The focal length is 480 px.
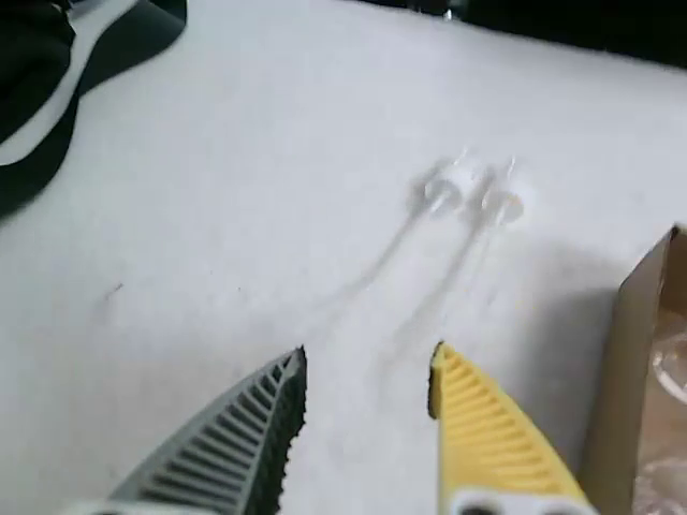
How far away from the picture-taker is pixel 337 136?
33.0cm

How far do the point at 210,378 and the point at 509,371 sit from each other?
140 millimetres

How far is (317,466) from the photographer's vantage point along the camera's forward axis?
0.203 m

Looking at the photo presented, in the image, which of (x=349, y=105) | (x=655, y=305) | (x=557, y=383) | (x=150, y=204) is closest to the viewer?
(x=655, y=305)

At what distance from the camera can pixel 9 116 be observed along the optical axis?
1.004 ft

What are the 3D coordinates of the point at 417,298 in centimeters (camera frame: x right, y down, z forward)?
(3.8, 2.1, 25.4)

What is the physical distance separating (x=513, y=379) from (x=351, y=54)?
0.288m

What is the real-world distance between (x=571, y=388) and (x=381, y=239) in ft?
0.399

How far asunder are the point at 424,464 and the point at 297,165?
192mm

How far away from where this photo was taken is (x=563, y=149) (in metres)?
0.336

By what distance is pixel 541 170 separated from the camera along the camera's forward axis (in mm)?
321

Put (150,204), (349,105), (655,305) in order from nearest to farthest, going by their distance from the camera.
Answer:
(655,305)
(150,204)
(349,105)

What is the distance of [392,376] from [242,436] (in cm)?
14.3

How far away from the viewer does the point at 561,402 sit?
8.77 inches

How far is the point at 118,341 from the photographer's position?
23.1 cm

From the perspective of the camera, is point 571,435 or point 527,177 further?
point 527,177

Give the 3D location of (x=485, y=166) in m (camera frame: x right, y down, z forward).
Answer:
(0.093, -0.061, 0.320)

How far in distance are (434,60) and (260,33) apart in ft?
0.478

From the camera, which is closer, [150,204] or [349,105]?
[150,204]

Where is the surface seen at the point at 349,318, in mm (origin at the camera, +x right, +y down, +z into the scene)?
(3, 30, 245)

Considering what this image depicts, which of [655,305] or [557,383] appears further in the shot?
[557,383]

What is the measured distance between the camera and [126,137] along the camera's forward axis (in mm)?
318

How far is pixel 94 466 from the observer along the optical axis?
198 millimetres
